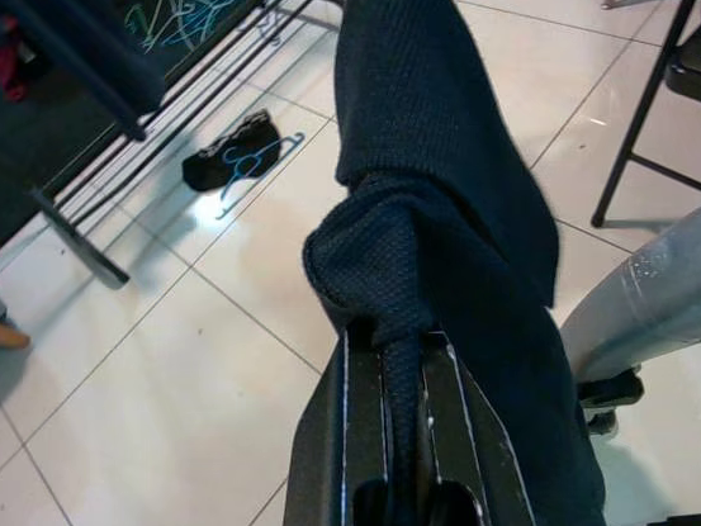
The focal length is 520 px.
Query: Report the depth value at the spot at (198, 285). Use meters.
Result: about 1.150 meters
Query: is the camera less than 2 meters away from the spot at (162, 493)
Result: yes
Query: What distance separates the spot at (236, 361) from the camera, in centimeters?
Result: about 103.1 centimeters
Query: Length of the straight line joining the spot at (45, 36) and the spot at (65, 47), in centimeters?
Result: about 4.0 centimeters
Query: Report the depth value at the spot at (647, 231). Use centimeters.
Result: about 98.0 centimeters
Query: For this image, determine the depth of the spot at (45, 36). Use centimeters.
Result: about 95.7 centimeters
